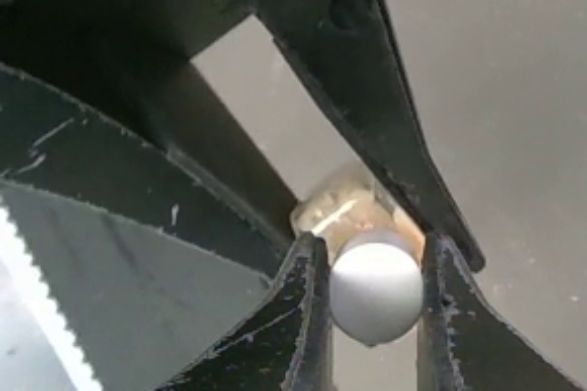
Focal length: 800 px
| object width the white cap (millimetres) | 14 |
